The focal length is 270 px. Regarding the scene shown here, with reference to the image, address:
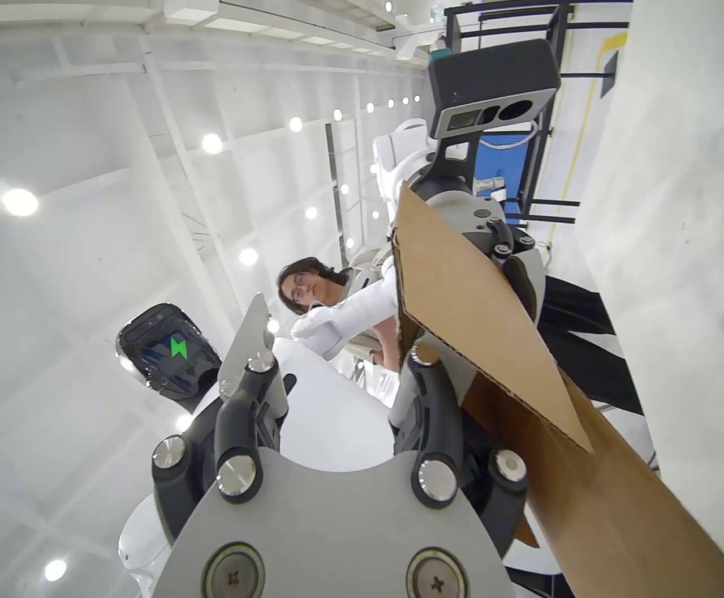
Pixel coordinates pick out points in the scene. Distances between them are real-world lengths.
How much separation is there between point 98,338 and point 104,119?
207.1 cm

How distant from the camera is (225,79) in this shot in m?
3.204

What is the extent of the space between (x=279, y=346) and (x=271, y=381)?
1.530 ft

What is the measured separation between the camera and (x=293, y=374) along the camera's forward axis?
0.482 metres

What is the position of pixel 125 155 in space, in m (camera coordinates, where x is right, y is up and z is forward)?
(-2.147, 1.273, 2.493)

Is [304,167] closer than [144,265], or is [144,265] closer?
[144,265]

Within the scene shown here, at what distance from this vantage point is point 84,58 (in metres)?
2.123

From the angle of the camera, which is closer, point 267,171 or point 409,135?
point 409,135

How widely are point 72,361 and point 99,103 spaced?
2.404 metres

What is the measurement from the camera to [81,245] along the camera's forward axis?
236.3cm

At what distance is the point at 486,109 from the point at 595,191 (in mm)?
500

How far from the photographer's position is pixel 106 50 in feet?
7.341

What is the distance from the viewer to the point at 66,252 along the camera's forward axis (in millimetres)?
2286

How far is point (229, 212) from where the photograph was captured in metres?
3.571

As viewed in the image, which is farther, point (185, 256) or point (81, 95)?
point (185, 256)

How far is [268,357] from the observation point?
94 millimetres

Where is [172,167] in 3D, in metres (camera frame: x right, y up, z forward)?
(-1.959, 1.329, 2.936)

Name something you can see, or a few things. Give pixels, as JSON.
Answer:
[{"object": "carton", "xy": [470, 306]}]
